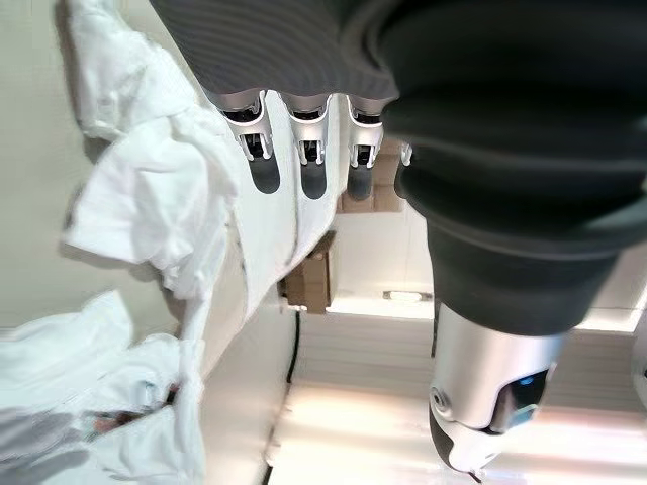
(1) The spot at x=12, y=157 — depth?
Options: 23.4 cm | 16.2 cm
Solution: 23.4 cm
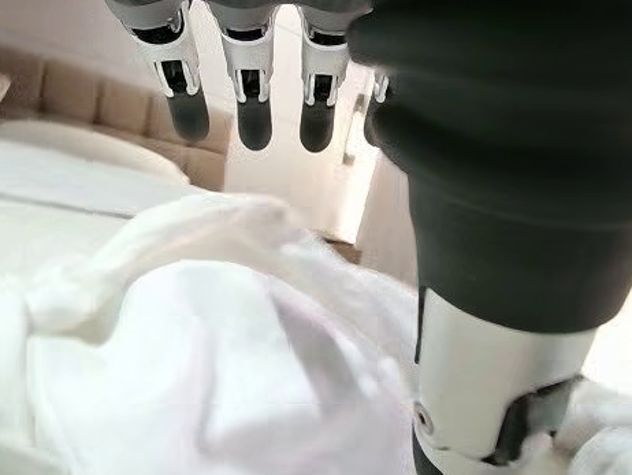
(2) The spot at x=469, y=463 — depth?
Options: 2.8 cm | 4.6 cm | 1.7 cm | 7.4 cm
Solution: 7.4 cm
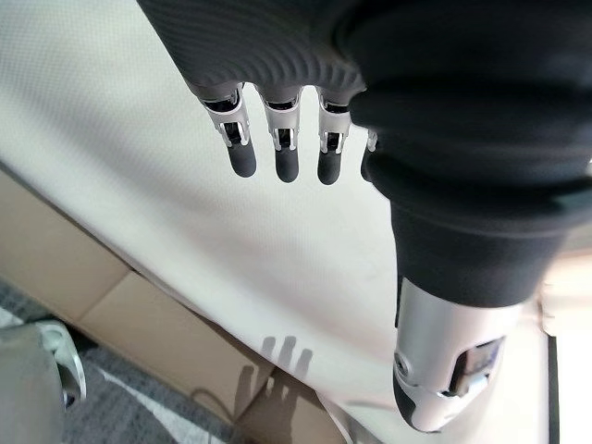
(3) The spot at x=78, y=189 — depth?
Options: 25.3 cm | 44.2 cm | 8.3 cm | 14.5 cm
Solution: 25.3 cm
